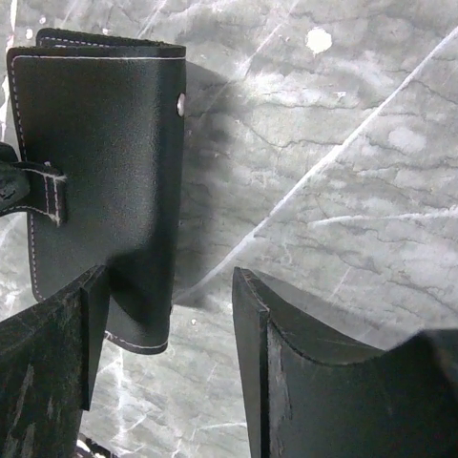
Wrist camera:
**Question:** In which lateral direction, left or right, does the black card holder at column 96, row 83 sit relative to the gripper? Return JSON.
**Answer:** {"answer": "left"}

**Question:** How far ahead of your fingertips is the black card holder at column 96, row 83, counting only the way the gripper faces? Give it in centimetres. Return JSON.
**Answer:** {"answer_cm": 3.4}

